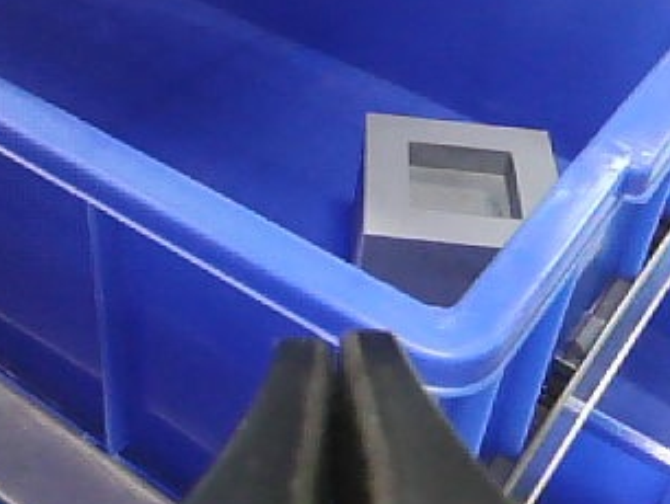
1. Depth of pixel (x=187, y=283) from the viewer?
about 362 mm
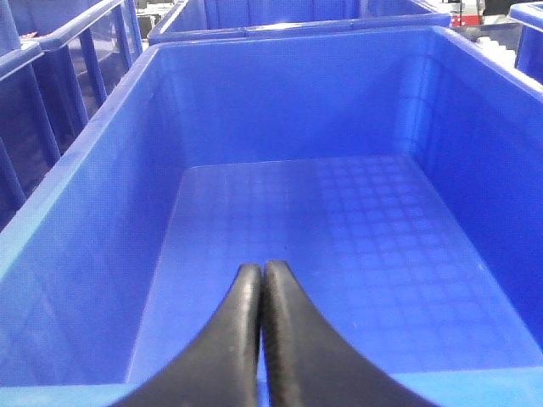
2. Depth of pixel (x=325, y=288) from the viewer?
about 366 mm
